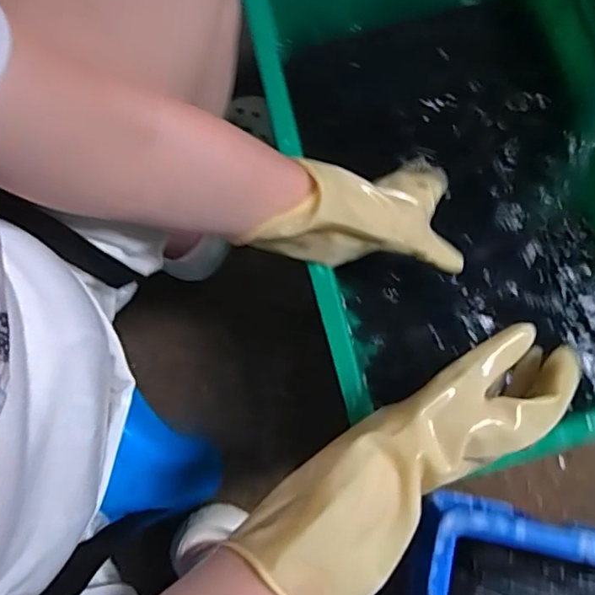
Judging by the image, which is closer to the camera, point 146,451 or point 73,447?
point 73,447

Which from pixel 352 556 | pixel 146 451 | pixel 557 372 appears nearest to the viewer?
pixel 352 556

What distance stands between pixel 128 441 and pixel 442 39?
546 mm

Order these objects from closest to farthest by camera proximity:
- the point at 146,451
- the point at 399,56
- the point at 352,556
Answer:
the point at 352,556 < the point at 146,451 < the point at 399,56

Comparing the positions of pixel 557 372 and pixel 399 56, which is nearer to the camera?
pixel 557 372

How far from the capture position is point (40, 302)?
0.365 m

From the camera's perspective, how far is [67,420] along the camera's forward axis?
349mm

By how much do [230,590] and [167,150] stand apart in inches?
10.25

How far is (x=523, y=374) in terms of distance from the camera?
45.7 centimetres

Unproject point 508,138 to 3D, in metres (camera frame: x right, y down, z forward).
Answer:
(0.235, -0.177, 0.608)

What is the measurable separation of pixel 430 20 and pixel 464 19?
1.60 inches

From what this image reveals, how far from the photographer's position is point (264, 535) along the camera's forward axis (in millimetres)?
342

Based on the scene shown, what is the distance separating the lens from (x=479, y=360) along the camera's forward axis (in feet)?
1.272

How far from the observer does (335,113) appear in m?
0.638

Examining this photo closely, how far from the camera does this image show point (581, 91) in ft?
1.936

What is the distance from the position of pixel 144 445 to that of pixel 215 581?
0.265 meters

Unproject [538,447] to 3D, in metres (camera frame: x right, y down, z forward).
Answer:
(0.203, 0.126, 0.463)

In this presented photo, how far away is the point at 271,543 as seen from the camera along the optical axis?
330mm

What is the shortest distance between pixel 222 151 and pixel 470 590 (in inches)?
19.02

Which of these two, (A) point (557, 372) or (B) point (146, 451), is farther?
(B) point (146, 451)

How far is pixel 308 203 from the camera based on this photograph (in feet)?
1.429

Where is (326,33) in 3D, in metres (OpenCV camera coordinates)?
(0.036, -0.305, 0.654)

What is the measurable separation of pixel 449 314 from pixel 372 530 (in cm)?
31.1
